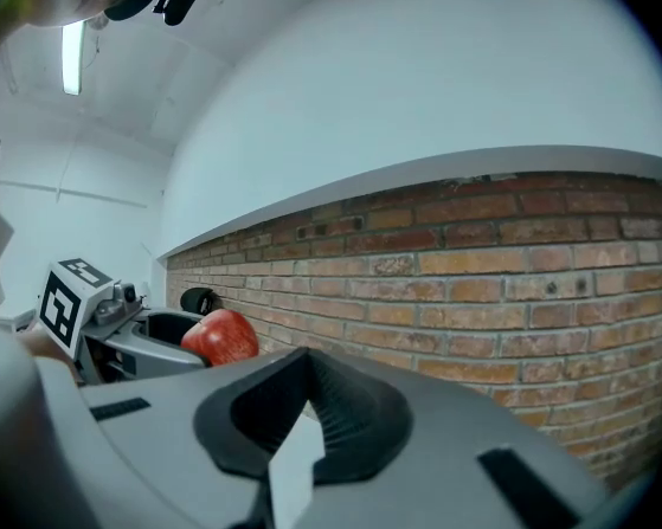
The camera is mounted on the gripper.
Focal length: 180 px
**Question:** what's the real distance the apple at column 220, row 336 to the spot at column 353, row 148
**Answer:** Roughly 38.0 cm.

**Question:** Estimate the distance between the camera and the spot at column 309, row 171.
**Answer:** Roughly 37.8 cm.

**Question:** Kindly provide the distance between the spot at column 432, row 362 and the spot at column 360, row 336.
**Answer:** Roughly 18.1 cm.

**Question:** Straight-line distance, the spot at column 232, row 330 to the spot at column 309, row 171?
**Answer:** Roughly 36.2 cm.

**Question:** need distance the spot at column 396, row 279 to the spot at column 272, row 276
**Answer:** Roughly 41.8 cm.

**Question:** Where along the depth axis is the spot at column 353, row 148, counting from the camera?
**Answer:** Roughly 32.3 cm.

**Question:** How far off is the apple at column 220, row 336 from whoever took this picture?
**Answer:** Roughly 13.7 cm.

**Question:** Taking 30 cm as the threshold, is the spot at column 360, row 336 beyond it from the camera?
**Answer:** Yes.

